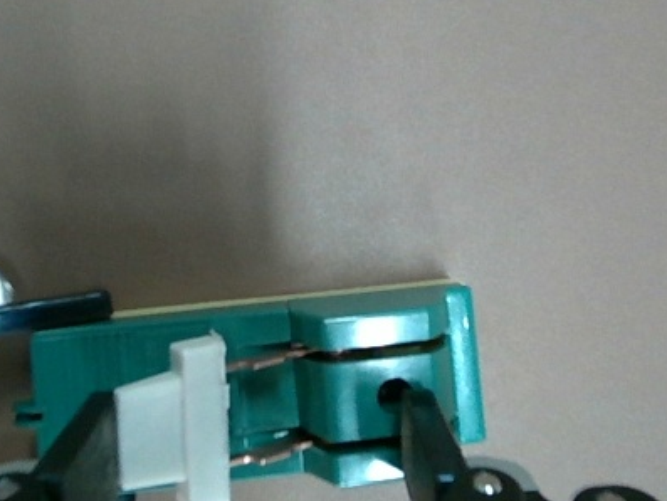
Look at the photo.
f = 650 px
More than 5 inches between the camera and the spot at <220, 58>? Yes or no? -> Yes
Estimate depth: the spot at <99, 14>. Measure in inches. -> 7.4 inches
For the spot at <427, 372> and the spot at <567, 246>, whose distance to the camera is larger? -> The spot at <567, 246>
